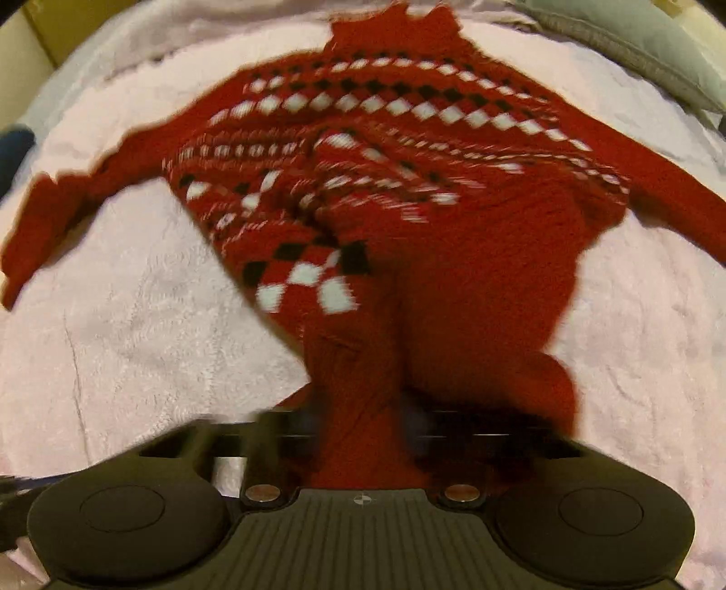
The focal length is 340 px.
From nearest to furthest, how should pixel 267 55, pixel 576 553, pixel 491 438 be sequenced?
pixel 576 553, pixel 491 438, pixel 267 55

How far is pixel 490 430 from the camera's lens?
0.269 ft

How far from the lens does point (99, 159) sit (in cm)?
28.5

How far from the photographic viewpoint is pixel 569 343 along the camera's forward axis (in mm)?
179

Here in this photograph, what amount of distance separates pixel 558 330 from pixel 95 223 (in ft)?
1.26

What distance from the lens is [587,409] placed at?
0.531ft

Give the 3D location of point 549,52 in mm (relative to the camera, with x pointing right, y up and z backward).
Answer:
(267, 378, -328)

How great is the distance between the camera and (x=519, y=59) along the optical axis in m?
0.31

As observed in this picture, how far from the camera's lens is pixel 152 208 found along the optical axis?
23.4 cm

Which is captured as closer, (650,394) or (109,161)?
(650,394)

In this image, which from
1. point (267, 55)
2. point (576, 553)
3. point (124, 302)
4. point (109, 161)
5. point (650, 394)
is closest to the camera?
point (576, 553)

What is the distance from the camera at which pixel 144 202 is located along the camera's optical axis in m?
0.24

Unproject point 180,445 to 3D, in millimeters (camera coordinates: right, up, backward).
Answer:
(-46, -33, -72)

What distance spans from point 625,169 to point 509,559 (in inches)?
12.82

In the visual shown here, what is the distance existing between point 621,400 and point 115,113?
66.7 cm

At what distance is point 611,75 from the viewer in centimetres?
30.8

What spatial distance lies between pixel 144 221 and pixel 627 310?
37.1 cm

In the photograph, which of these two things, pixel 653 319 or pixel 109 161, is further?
pixel 109 161

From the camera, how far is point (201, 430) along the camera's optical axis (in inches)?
3.13

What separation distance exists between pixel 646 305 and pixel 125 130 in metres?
0.58

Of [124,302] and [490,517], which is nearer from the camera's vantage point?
[490,517]

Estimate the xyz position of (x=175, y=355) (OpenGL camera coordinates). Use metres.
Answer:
(-0.117, -0.026, -0.185)

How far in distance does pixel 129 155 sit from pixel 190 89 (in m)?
0.16
